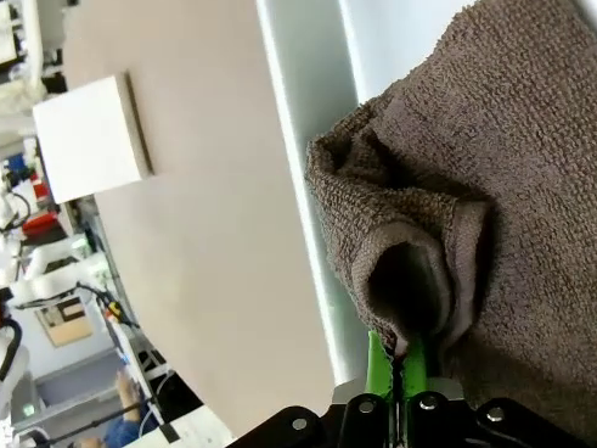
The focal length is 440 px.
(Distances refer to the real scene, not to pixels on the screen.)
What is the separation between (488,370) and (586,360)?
0.036 metres

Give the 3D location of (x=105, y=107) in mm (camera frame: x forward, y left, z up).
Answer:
(381, 182, 109)

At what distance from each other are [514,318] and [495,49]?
68 mm

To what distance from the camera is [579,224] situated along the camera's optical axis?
3.31 inches

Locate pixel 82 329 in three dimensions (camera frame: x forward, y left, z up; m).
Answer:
(2.853, 1.546, -0.745)

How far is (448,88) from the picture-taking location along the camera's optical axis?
0.333ft

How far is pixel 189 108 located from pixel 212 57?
0.057 metres

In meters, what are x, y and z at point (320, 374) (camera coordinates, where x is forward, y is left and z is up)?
(0.255, -0.013, -0.090)

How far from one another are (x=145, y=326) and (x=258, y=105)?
2.190 feet

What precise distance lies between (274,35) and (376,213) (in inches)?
3.05

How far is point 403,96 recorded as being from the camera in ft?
0.377

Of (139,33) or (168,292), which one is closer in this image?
(139,33)

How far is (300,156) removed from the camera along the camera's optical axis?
15.8 centimetres

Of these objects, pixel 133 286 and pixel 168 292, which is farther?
pixel 133 286

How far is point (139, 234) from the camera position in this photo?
537mm

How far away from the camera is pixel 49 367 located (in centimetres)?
482.2

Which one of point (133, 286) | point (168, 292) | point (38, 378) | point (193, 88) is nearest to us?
point (193, 88)

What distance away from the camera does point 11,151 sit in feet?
15.362

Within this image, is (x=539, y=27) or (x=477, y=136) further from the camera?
(x=477, y=136)

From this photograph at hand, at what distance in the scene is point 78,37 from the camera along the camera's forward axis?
0.536m

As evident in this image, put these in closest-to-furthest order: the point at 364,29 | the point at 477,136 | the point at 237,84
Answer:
the point at 477,136
the point at 364,29
the point at 237,84

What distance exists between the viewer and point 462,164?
4.23 inches

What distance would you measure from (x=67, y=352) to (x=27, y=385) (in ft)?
2.346
